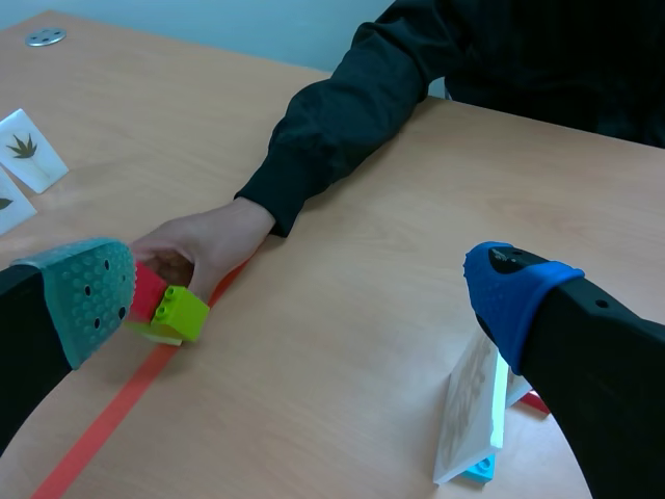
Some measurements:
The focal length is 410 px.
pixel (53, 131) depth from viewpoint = 59.2 cm
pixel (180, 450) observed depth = 32.4 cm
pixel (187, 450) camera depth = 32.4 cm
